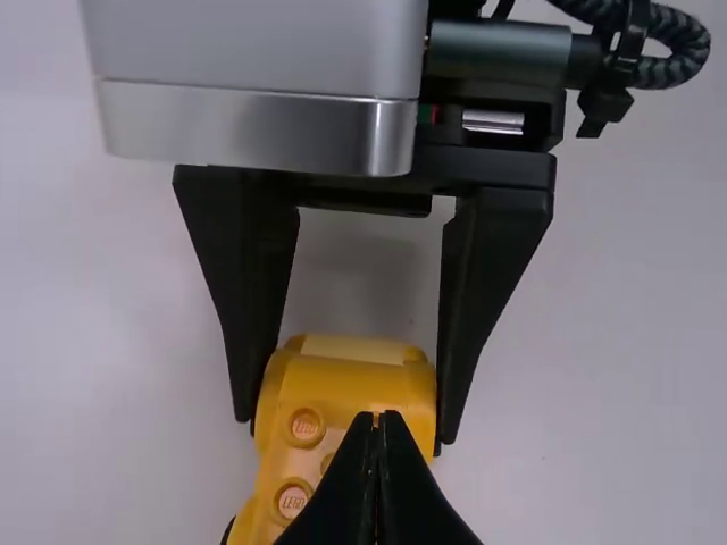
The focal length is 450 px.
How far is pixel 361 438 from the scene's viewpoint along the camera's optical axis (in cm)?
7.8

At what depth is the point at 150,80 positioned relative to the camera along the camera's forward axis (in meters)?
0.070

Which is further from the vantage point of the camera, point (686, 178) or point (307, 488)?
point (686, 178)

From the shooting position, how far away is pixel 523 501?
14.9 centimetres

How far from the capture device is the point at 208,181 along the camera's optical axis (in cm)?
11.3

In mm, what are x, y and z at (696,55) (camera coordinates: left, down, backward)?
(-67, -46, -91)

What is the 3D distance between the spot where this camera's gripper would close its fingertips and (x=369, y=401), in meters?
0.028

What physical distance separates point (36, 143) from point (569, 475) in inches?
11.09

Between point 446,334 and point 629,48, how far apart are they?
8.0 centimetres

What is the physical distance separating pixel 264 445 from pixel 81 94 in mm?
226

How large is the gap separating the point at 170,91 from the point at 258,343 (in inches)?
3.26

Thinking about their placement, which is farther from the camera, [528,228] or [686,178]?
[686,178]

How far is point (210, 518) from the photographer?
5.64 inches

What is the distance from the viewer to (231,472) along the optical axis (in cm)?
15.0

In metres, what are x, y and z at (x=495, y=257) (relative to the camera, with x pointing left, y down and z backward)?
(-0.031, -0.005, -0.114)

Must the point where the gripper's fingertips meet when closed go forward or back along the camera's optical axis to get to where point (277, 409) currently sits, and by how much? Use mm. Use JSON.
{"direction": "forward", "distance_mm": 26}

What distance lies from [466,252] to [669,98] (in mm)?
221

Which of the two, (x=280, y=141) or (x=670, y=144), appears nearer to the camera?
(x=280, y=141)

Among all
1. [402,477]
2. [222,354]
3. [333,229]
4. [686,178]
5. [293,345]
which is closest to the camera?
[402,477]

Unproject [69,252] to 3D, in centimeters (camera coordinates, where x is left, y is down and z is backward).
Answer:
(13.1, -1.1, -19.0)

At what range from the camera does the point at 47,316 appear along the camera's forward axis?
0.576 ft

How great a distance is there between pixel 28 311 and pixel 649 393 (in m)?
0.246

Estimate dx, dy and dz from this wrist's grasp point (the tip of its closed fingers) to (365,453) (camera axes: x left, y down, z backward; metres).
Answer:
(0.002, -0.005, 0.022)

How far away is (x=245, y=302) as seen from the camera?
0.130 metres

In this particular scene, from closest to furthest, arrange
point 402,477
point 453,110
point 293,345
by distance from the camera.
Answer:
point 402,477 < point 453,110 < point 293,345

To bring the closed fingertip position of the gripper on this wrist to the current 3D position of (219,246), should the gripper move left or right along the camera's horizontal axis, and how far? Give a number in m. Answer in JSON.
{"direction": "left", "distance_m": 0.042}

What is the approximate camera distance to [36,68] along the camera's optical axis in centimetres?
24.8
